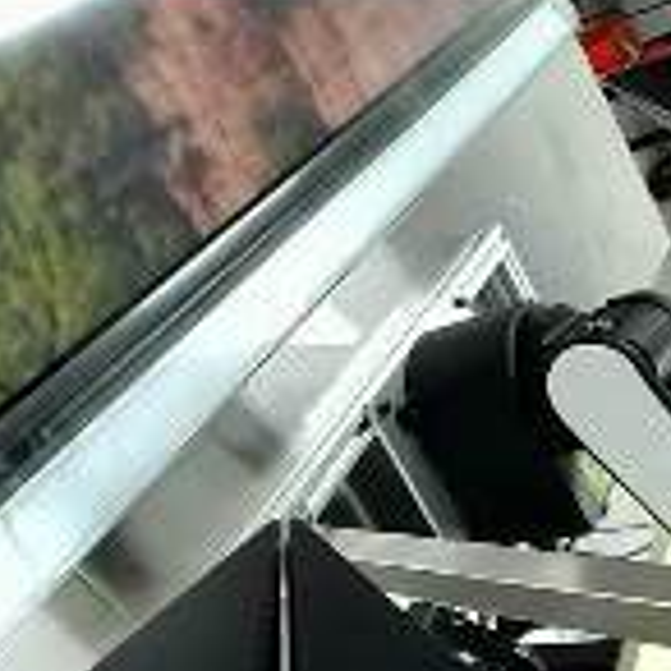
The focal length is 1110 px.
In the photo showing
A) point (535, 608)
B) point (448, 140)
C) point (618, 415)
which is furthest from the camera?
point (448, 140)

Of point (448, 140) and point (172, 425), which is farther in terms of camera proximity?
point (448, 140)

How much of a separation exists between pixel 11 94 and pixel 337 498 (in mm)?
263

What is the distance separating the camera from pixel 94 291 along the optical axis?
0.531 metres

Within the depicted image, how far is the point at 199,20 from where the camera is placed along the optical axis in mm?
642

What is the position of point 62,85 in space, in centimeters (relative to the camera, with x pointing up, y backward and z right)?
(12.4, -54.8, -13.5)

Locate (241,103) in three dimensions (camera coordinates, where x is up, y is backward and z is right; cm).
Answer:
(13.6, -65.5, -5.5)

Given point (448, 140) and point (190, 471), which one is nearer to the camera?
point (190, 471)

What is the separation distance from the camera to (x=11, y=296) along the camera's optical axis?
0.492 meters

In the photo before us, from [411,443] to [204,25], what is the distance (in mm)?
270

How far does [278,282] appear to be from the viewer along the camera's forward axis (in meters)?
0.623

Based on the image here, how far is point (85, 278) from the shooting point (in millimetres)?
528

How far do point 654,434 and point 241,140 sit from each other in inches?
11.23

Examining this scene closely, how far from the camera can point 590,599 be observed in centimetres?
38.0

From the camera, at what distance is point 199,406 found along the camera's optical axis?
1.774 feet

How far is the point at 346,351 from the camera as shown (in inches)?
25.61

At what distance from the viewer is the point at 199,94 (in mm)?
629

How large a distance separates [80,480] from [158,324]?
109mm

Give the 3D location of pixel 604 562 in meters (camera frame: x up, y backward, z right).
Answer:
(-0.082, -0.400, 0.097)

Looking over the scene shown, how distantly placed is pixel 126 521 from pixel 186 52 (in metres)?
0.282

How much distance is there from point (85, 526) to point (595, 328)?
0.266 metres

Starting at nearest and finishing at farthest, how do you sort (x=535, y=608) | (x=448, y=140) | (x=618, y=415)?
(x=535, y=608), (x=618, y=415), (x=448, y=140)
